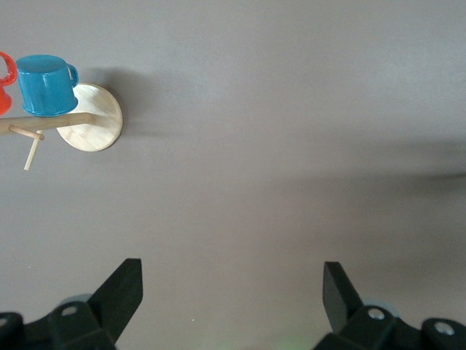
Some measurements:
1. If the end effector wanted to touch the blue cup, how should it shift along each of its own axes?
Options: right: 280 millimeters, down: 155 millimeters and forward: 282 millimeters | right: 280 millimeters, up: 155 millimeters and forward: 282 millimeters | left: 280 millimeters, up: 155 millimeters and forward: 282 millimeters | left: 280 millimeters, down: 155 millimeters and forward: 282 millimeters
left: 280 millimeters, up: 155 millimeters and forward: 282 millimeters
